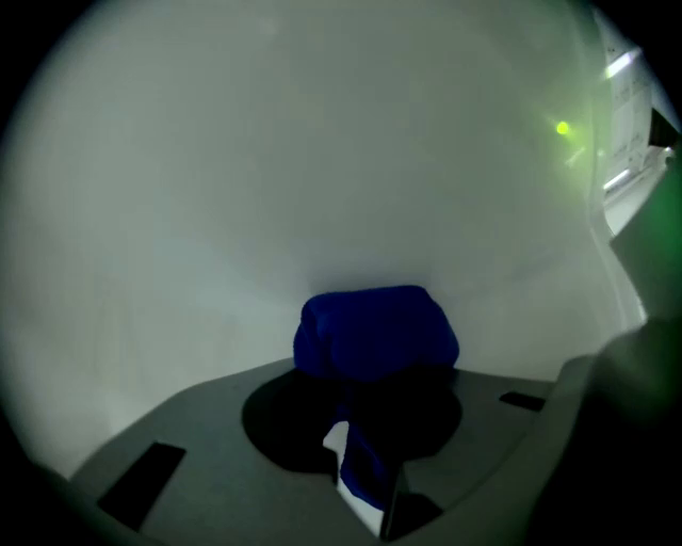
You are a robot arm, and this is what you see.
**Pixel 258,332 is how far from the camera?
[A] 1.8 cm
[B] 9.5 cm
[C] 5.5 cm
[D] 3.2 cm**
[B]

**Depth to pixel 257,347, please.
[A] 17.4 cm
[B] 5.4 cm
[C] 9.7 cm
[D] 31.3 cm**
[C]

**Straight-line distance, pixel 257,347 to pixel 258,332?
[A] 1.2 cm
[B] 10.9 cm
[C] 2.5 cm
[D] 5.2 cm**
[A]

